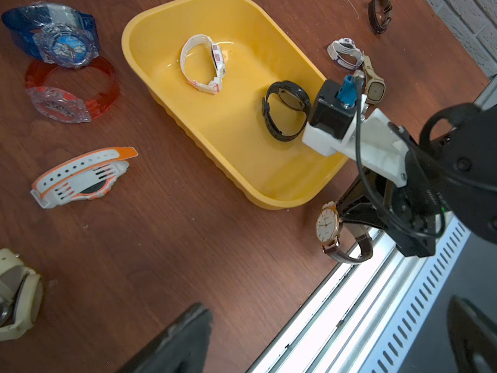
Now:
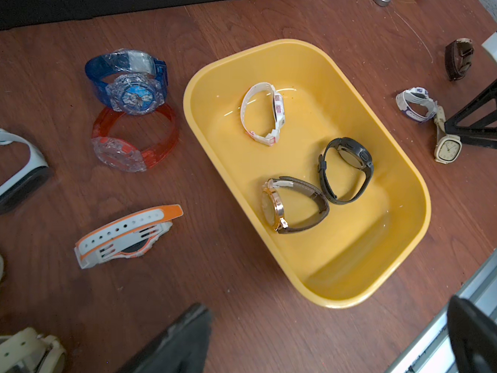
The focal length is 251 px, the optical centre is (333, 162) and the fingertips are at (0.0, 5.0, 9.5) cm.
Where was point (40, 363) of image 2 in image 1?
[20, 287]
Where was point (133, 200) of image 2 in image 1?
[82, 150]
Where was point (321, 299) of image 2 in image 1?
[278, 202]
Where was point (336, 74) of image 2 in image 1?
[269, 24]
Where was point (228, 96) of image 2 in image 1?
[166, 49]
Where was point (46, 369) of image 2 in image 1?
[28, 289]
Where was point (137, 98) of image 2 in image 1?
[69, 49]
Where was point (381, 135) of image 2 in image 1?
[315, 76]
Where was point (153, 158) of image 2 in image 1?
[96, 108]
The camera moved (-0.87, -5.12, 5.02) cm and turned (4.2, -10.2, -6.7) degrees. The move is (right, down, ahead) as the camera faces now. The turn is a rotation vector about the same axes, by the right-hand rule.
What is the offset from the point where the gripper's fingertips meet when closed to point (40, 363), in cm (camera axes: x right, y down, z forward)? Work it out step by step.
Same point in image 1: (20, 287)
Lens distortion: small
Without the rotation = (20, 287) rotated by (-4.2, 10.2, 6.7) degrees = (97, 256)
Shift in y = 256 − 363 = -107 px
Pixels from centre = 256 − 162 = 94 px
Depth = (focal length × move down − pixels from centre × move ahead) ÷ shift = (251 × (-5.12) − 94 × 5.02) ÷ (-107) = (-1285.12 − 471.88) ÷ (-107) = -1757 ÷ (-107) = 16.4 cm
Right of the camera ≈ -19.3 cm
Down from the camera ≈ 12.4 cm
Offset = (right, down, depth) − fingertips = (-19.3, 12.4, 16.4) − (0.0, 5.0, 9.5) = (-19.3, 7.4, 6.9) cm
Would closing now pinch that exact spot? no
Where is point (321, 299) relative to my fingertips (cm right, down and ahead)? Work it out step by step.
Same point in image 1: (278, 202)
Lens distortion: small
Without the rotation = (278, 202) rotated by (-4.2, 10.2, 6.7) degrees = (318, 216)
Shift in y = 216 − 299 = -83 px
Pixels from centre = 216 − 162 = 54 px
Depth = (focal length × move down − pixels from centre × move ahead) ÷ shift = (251 × (-5.12) − 54 × 5.02) ÷ (-83) = (-1285.12 − 271.08) ÷ (-83) = -1556.2 ÷ (-83) = 18.7 cm
Right of the camera ≈ -0.9 cm
Down from the camera ≈ 9.5 cm
Offset = (right, down, depth) − fingertips = (-0.9, 9.5, 18.7) − (0.0, 5.0, 9.5) = (-0.9, 4.5, 9.2) cm
Would closing now pinch that exact spot? no
